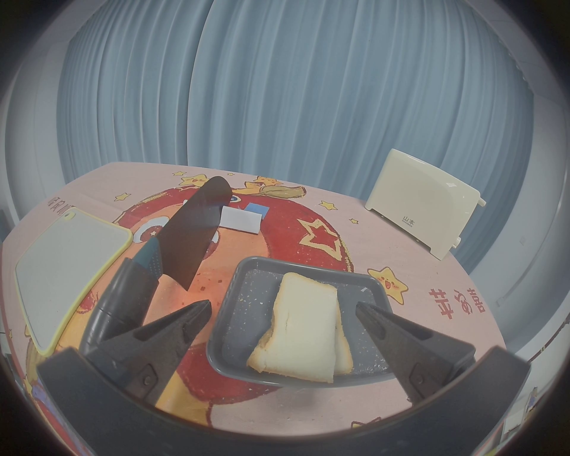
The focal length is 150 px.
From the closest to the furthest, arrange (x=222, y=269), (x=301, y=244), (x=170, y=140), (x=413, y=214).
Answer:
(x=222, y=269)
(x=301, y=244)
(x=413, y=214)
(x=170, y=140)

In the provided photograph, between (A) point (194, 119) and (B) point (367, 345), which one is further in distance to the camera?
(A) point (194, 119)

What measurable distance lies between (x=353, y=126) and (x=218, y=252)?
90.4 centimetres

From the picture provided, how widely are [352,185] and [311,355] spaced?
3.108 ft

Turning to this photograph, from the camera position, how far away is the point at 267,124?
732mm

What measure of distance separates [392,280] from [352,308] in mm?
89

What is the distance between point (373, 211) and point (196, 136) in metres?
0.986

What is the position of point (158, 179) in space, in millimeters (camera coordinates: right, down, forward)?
(-298, -115, 293)

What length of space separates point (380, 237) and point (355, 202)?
14.4 cm

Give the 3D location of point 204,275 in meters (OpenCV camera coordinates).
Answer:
(-0.079, 0.047, 0.138)

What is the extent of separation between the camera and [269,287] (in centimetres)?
14.0

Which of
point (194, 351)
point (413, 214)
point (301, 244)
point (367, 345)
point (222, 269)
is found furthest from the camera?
point (413, 214)

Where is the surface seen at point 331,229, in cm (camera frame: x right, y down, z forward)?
(7.8, 0.3, 25.1)

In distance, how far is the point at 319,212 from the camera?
11.60 inches

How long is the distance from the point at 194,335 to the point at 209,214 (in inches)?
4.94

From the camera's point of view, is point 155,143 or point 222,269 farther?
point 155,143

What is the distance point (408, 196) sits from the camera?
0.886 ft

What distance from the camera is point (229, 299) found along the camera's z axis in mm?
114

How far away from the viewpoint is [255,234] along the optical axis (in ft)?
0.673

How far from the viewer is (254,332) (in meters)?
0.104

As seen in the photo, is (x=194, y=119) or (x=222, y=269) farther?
(x=194, y=119)

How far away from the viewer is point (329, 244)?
21.7 centimetres

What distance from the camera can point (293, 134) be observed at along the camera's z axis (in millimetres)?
750
